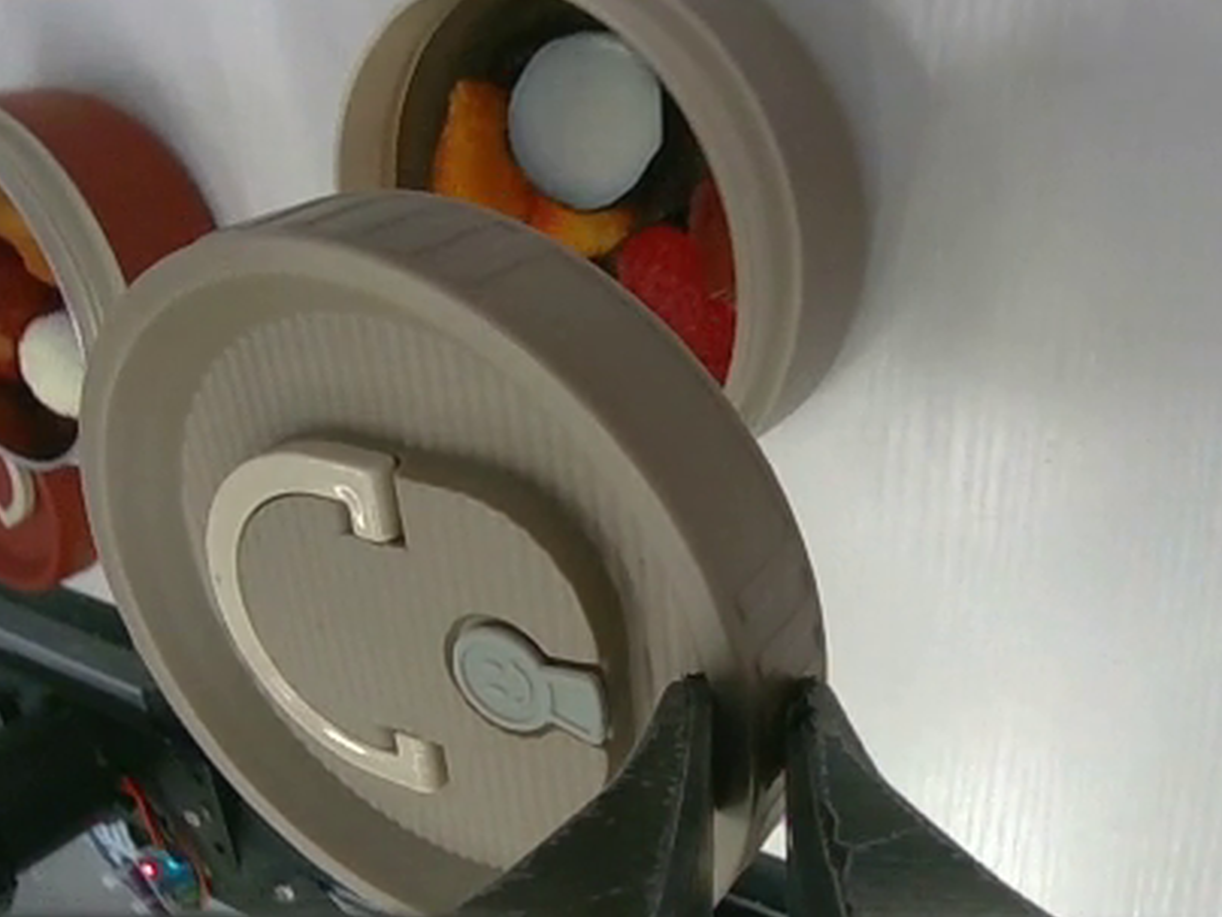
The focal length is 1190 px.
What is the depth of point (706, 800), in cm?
10.1
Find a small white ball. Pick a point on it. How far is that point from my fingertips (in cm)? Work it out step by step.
Where the fingertips would meet: at (753, 697), depth ≈ 14.9 cm
Small white ball: at (582, 119), depth ≈ 23.9 cm
Forward = object depth - fingertip depth = 23.9 - 14.9 = 9.0 cm
Right of the fingertips ≈ -3.6 cm
Down from the fingertips ≈ -10.7 cm
Distance = sqrt(forward^2 + right^2 + down^2) = sqrt(9.0^2 + (-3.6)^2 + (-10.7)^2) = 14.4 cm
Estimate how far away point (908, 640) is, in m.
0.300
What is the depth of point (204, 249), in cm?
14.3
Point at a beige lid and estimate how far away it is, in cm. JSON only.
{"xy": [428, 506], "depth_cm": 14.7}
